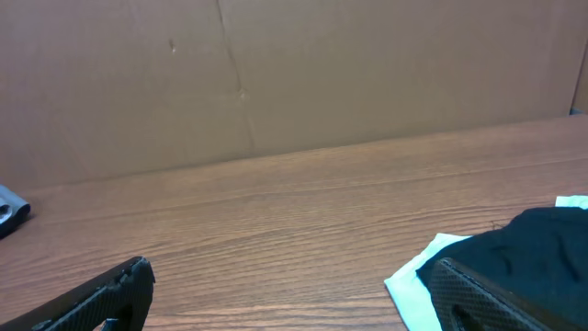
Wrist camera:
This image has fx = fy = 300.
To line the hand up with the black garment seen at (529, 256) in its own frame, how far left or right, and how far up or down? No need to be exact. right by 24 cm and down by 13 cm
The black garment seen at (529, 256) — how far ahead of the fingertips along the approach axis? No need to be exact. 16 cm
